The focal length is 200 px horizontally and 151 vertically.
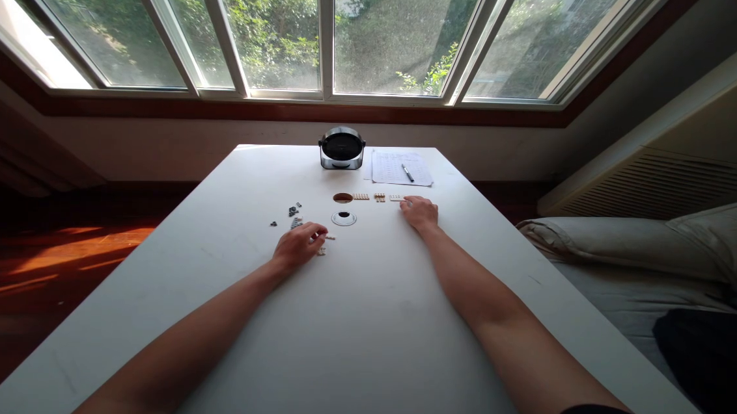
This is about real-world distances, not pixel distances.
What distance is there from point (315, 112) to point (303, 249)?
1.353m

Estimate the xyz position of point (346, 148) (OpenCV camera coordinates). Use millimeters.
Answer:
(-77, -264, 665)

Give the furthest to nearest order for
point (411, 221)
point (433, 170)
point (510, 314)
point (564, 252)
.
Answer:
1. point (564, 252)
2. point (433, 170)
3. point (411, 221)
4. point (510, 314)

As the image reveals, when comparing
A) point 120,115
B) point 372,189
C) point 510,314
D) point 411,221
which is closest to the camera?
point 510,314

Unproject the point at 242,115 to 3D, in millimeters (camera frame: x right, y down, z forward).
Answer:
(-872, -840, 1252)

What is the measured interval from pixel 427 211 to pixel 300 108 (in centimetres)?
128.8

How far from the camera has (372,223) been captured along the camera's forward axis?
547 millimetres

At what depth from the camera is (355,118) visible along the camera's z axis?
4.684 feet

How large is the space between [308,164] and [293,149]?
0.217 meters

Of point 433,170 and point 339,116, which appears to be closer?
point 433,170

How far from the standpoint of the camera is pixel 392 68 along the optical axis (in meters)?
1.004

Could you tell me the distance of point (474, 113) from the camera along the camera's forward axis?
137.7 cm

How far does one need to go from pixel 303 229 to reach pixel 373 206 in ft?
0.798

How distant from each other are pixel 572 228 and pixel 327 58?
1550 mm

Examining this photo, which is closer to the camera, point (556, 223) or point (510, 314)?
point (510, 314)

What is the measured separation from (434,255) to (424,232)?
2.77 inches

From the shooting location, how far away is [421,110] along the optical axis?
4.239ft

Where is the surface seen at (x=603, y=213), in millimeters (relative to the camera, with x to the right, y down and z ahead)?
(1741, 56, 1738)

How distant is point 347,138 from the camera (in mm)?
648

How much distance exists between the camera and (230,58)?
2.762 feet

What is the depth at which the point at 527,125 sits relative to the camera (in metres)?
1.625

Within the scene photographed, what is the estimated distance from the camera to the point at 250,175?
665mm
